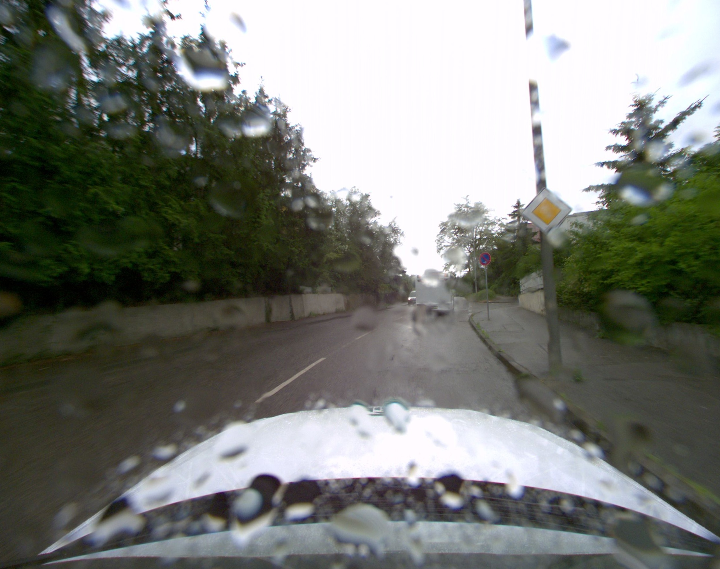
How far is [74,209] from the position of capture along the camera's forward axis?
6643mm

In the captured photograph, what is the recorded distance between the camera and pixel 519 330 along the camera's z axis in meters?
9.65

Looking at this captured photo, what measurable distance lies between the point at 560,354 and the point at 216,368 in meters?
7.15

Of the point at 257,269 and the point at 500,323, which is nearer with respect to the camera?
the point at 500,323

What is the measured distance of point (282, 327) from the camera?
1352 cm

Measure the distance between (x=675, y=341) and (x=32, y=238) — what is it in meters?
12.6

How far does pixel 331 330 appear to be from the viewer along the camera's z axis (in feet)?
41.5

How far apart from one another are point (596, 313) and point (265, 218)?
38.2 feet

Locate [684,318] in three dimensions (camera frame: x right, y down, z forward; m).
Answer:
(6.00, 0.62, 5.38)

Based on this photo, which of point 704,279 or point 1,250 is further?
point 1,250

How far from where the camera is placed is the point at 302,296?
1966 cm

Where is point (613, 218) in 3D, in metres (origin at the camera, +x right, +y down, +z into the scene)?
(7.20, -1.84, 8.41)

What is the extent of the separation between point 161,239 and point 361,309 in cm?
1999

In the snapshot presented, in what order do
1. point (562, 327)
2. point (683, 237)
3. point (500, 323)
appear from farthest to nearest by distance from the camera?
point (500, 323) → point (562, 327) → point (683, 237)

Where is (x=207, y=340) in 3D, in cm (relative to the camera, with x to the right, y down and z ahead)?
(-482, 178, 1009)

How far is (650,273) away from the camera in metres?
6.08

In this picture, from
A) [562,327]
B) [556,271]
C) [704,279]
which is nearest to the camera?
[704,279]

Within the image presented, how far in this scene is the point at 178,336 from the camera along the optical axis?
35.5ft

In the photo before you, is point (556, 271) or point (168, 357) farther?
point (556, 271)

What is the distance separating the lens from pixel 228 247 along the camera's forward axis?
13.2m

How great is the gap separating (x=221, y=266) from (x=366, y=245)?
22865mm

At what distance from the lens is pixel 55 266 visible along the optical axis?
636 centimetres

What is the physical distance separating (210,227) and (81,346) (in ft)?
15.7
